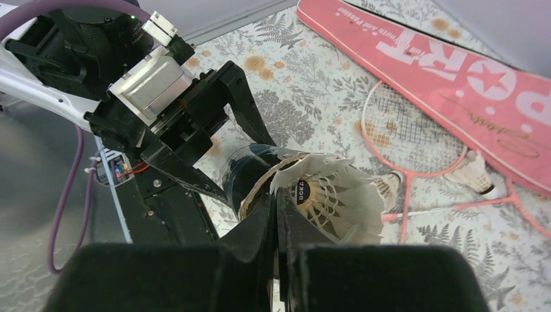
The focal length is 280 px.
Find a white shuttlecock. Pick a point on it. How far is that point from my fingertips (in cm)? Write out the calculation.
Where the fingertips would meet: at (276, 193), depth ≈ 14.9 cm
White shuttlecock: at (469, 175), depth ≈ 46.5 cm
Forward = object depth - fingertip depth = 46.5 - 14.9 = 31.6 cm
Right of the fingertips ≈ 32.0 cm
Down from the fingertips ≈ 0.8 cm
Straight-line distance = √(forward² + right² + down²) = √(31.6² + 32.0² + 0.8²) = 45.0 cm
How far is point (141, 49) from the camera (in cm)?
25.6
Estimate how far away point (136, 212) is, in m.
0.492
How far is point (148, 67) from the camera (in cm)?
19.2
